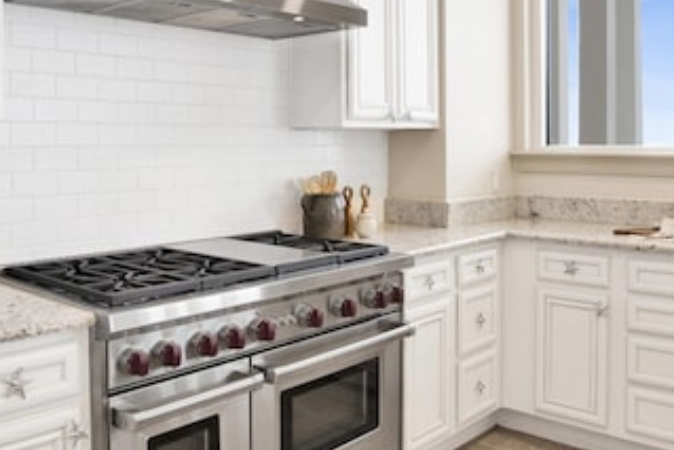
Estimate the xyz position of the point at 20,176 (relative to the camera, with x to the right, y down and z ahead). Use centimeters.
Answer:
(-106, -16, 247)

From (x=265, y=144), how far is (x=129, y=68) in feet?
2.56

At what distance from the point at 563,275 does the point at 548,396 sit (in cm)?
57

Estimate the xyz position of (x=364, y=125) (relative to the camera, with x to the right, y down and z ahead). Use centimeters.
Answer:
(12, -44, 335)

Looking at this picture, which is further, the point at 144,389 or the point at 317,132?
the point at 317,132

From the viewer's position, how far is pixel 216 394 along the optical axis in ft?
7.39

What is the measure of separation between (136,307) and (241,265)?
0.52 m

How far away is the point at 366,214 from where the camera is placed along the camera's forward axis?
3.52 meters

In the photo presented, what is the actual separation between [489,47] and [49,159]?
8.20ft

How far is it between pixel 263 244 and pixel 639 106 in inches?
87.1

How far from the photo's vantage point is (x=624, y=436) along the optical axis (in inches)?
136

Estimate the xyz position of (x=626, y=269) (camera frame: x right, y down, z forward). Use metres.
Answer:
(1.24, 0.18, 3.38)

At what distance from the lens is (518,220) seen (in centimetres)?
421

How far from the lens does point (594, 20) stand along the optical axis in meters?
4.11

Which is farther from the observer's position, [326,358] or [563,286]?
[563,286]

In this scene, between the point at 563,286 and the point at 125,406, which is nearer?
the point at 125,406

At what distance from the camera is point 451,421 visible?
3434 mm

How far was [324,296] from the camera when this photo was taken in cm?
267

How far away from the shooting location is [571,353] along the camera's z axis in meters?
3.58

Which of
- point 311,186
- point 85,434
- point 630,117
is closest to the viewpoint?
point 85,434

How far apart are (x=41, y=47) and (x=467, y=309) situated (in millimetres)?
2120

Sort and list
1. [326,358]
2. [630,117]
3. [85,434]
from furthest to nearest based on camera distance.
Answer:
[630,117] > [326,358] > [85,434]

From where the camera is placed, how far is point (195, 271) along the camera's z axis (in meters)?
2.40
